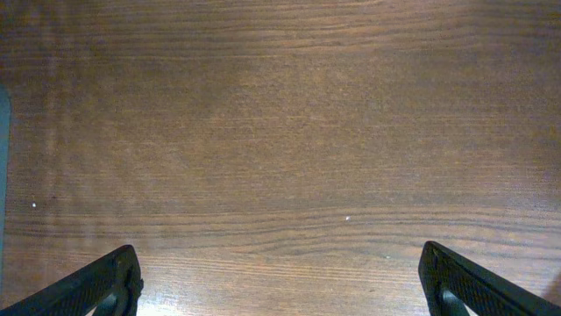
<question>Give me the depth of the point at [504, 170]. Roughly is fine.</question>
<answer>22 cm</answer>
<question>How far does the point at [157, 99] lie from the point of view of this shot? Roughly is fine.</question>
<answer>26 cm</answer>
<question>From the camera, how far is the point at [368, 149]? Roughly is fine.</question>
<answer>24 cm</answer>
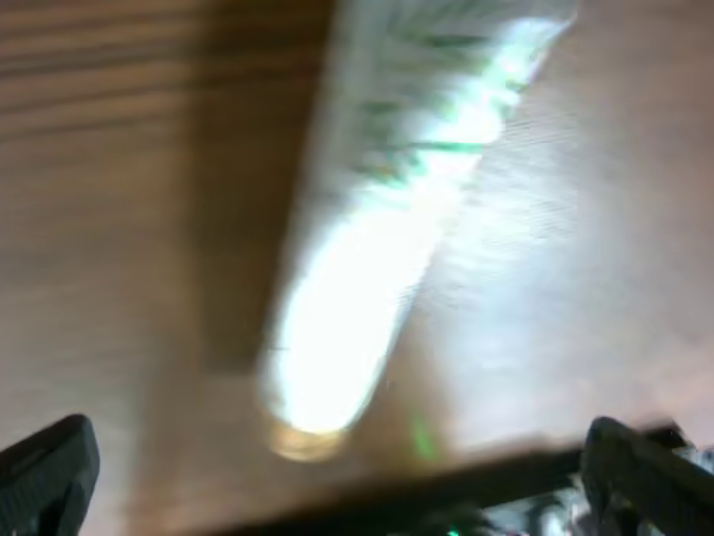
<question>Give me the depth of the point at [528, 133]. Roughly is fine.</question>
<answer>19 cm</answer>
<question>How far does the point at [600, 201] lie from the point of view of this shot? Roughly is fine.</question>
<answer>22 cm</answer>
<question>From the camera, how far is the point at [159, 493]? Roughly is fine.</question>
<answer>30 cm</answer>
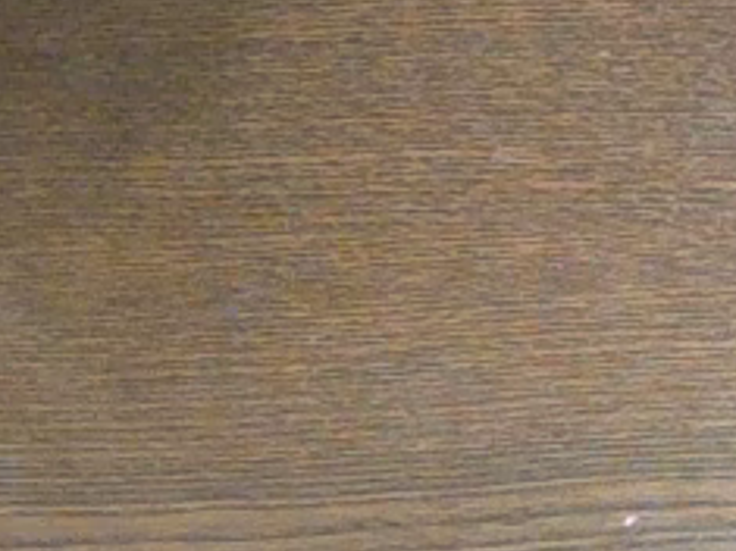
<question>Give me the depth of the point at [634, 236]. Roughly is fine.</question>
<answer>23 cm</answer>
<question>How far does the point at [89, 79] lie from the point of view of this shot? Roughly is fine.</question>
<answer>26 cm</answer>
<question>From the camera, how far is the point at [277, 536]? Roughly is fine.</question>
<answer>24 cm</answer>
